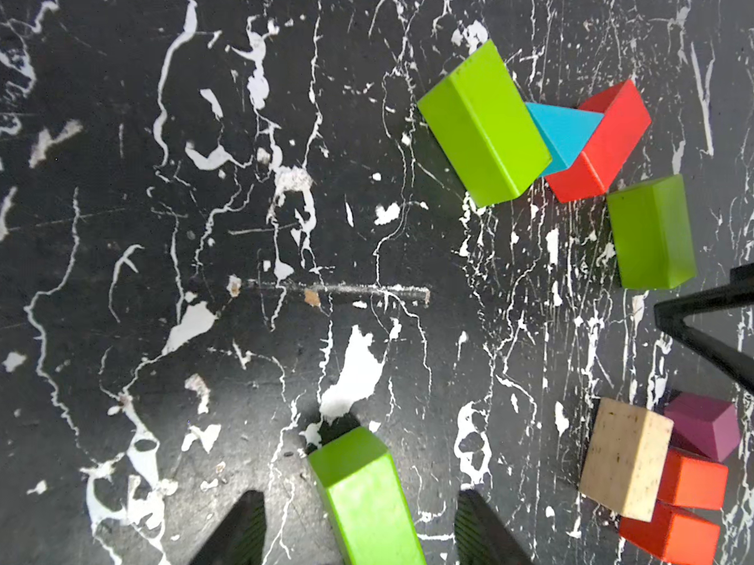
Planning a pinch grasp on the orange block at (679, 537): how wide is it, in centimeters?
I'd say 3.1 centimeters.
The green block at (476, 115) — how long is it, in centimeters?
Approximately 5.8 centimeters.
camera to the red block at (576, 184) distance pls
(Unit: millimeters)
Looks like 203 millimeters.
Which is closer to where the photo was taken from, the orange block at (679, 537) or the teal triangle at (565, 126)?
The closer one is the teal triangle.
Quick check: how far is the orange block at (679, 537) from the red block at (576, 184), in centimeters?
Roughly 21.5 centimeters.
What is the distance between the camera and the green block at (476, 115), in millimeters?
Approximately 160 millimeters.
